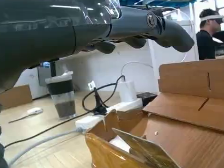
What distance is the spot at (x=93, y=141) from the camera at?
(A) 15.1 cm
(B) 25.6 cm
B
How far back from the lens is the spot at (x=162, y=88)?
(A) 33.8 cm
(B) 21.3 cm
(C) 13.4 cm
A
I need to know which is nearer the camera, the spot at (x=99, y=166) or the spot at (x=131, y=127).
(A) the spot at (x=131, y=127)
(B) the spot at (x=99, y=166)
B
